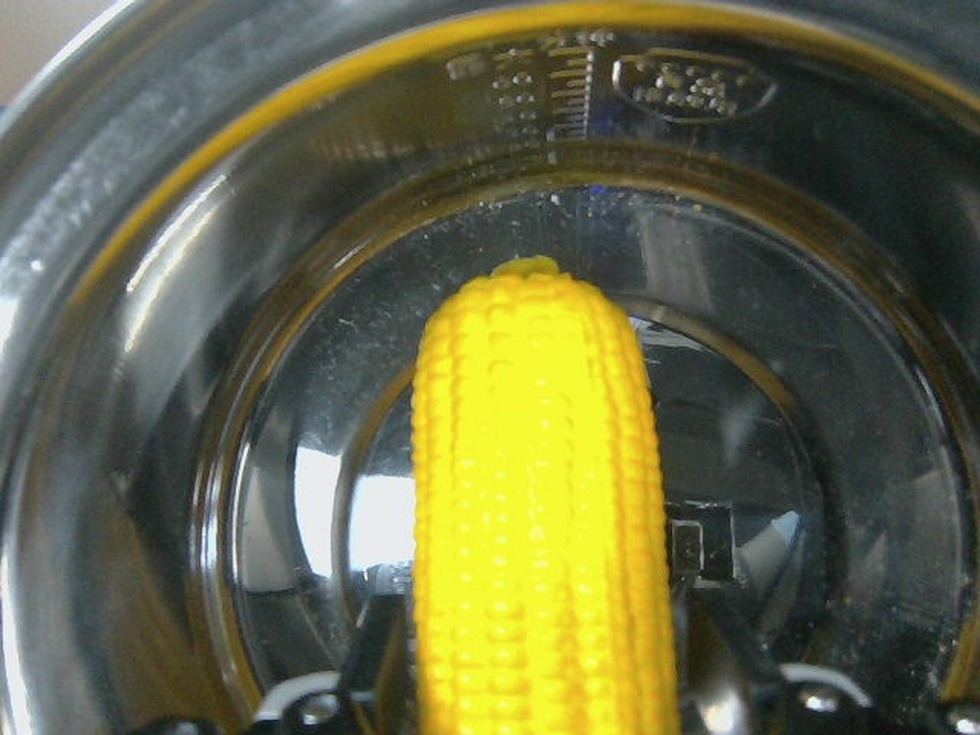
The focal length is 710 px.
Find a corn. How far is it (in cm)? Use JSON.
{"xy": [545, 627], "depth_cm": 13.1}
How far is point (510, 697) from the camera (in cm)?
13.0
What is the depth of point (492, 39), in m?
0.13
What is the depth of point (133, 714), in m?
0.15
